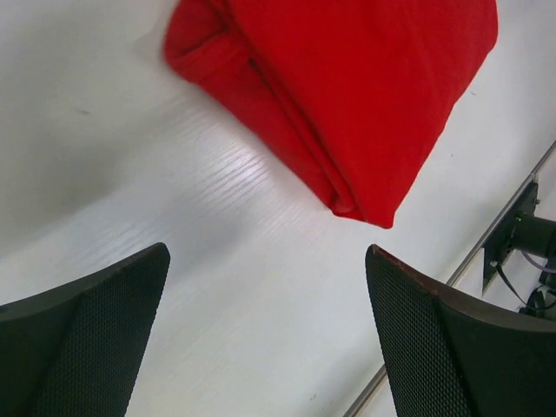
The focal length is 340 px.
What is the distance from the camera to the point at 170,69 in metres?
0.173

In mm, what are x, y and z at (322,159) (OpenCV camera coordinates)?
(27, -32, 208)

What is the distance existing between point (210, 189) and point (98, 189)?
0.203 feet

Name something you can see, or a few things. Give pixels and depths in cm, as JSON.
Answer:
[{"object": "bright red cotton t-shirt", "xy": [365, 87], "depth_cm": 21.0}]

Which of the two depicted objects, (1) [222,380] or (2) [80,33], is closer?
(2) [80,33]

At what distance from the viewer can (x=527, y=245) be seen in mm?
556

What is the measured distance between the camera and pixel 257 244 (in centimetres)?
24.2

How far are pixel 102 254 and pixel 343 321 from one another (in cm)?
24.6

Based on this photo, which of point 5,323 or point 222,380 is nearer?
point 5,323

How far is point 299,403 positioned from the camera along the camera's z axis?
0.334 metres

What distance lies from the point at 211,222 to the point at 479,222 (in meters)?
0.457

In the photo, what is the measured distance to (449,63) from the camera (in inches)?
10.47

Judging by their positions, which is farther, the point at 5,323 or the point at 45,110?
the point at 45,110

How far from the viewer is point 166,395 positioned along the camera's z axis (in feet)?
0.749

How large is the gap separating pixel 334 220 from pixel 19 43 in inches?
9.03

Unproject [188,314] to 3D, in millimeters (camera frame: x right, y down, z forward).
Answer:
(-59, 67, 221)

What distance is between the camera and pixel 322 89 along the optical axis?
0.618 ft

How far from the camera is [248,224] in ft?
0.762
